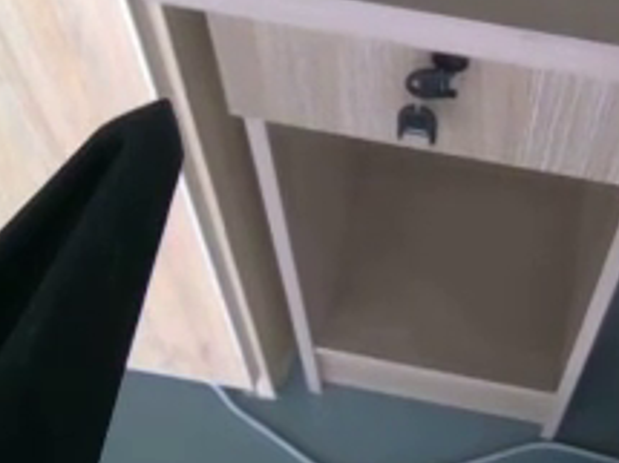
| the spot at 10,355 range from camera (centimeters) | 9.3 |
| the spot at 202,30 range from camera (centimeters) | 57.9 |
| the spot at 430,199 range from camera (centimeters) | 108.3 |
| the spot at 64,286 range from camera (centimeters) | 10.1 |
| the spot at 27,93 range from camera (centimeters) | 63.0 |
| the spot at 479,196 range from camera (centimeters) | 108.1 |
